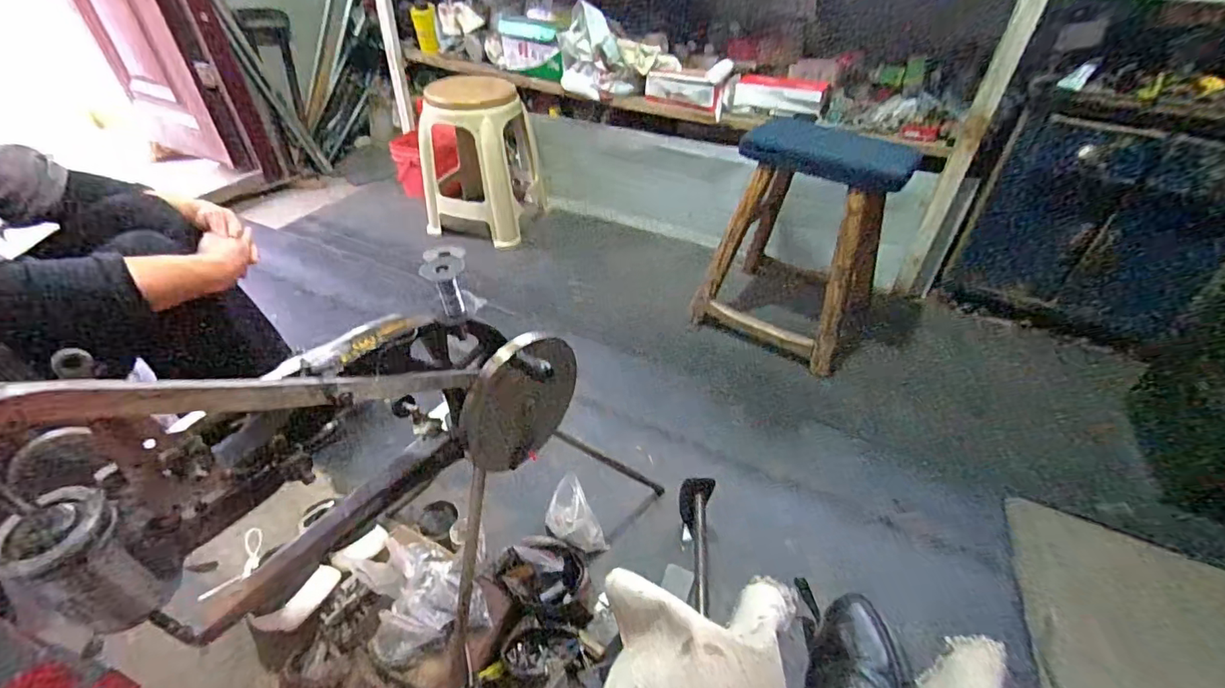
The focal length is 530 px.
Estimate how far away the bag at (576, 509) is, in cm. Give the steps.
Edges: (566, 473), (603, 552)
Actual size ~ 15.9 cm
Size in the image = sqrt((603 - 566)**2 + (552 - 473)**2) = 87 px
Depth = focal length * actual size / size in the image = 530 * 15.9 / 87 = 96.9 cm
